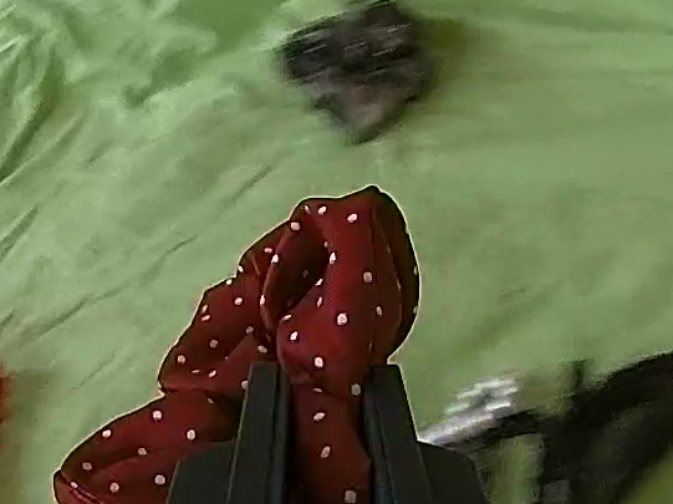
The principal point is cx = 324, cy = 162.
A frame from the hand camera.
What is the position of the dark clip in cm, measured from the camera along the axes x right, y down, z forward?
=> (12.2, 8.8, 27.1)
